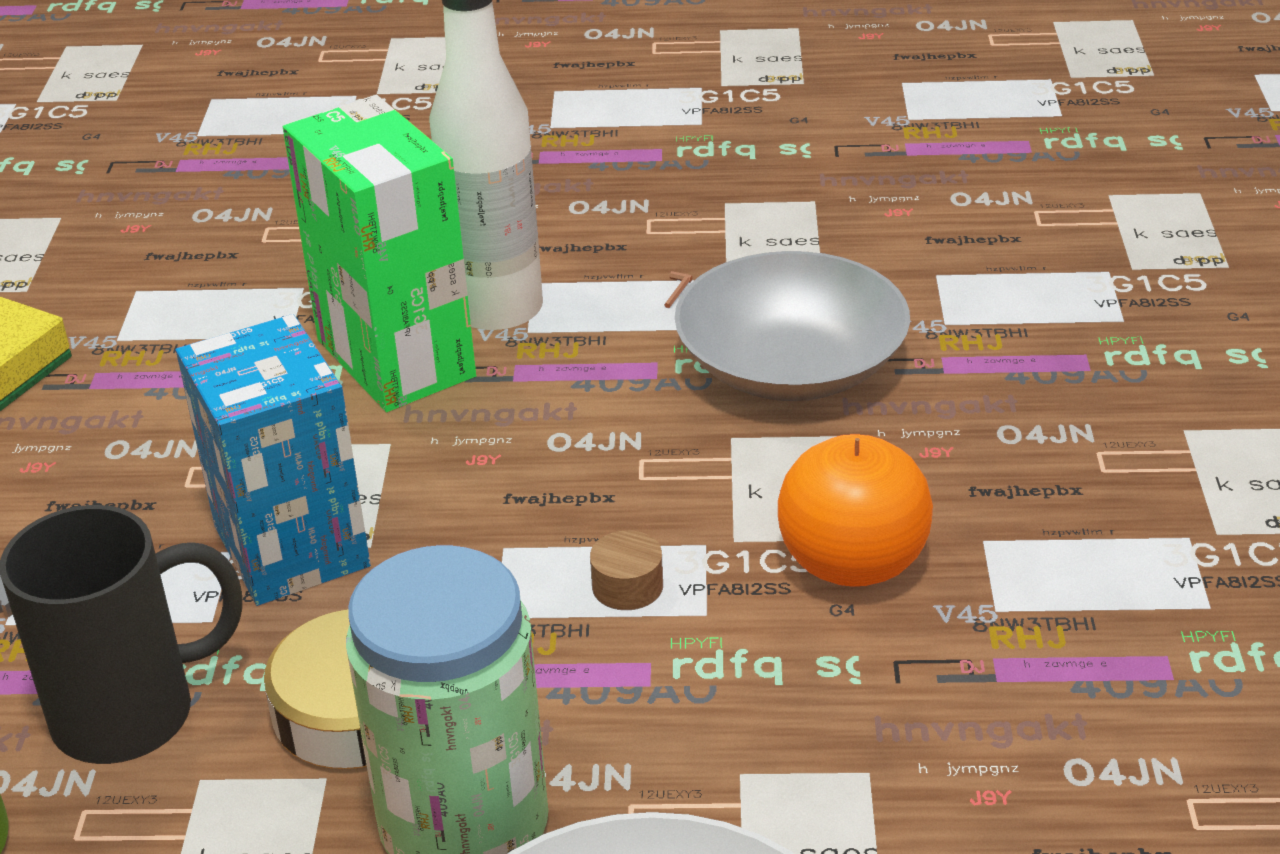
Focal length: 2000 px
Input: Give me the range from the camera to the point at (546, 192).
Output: About 140.5 cm.
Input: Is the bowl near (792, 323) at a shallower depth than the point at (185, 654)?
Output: No.
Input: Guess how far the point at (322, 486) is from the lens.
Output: The depth is 105.0 cm.
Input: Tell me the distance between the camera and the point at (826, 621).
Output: It's roughly 104.9 cm from the lens.
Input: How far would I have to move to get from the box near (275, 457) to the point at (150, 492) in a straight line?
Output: About 16.3 cm.
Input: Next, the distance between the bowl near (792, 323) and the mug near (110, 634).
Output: Around 49.7 cm, point to point.
